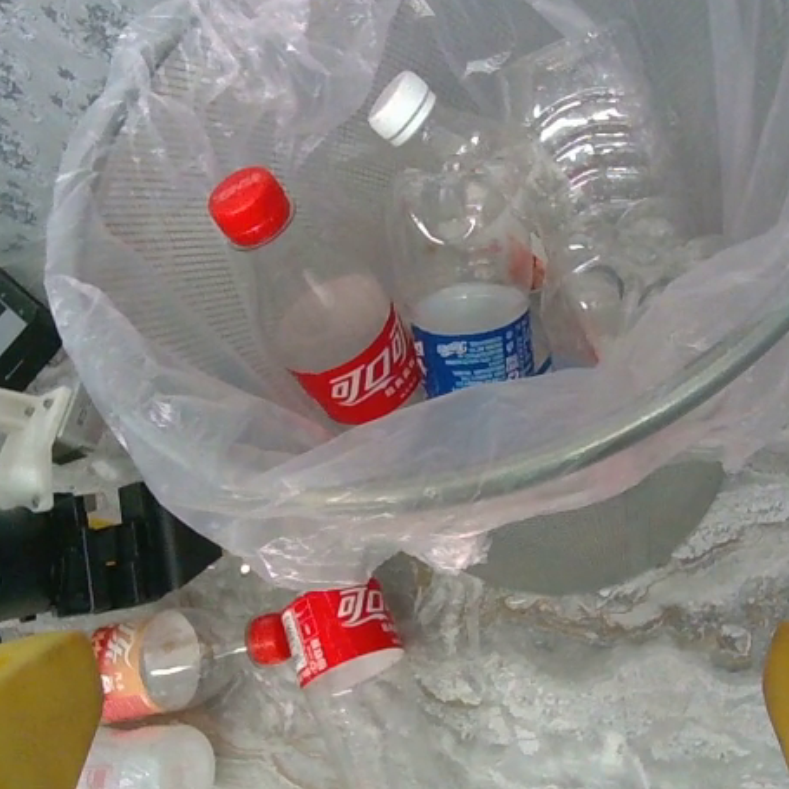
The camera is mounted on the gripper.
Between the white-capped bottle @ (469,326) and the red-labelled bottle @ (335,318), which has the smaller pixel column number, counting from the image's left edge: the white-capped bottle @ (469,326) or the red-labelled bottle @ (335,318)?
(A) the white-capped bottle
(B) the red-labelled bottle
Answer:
B
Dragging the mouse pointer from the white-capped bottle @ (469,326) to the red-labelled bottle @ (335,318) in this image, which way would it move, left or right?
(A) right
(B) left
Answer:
B
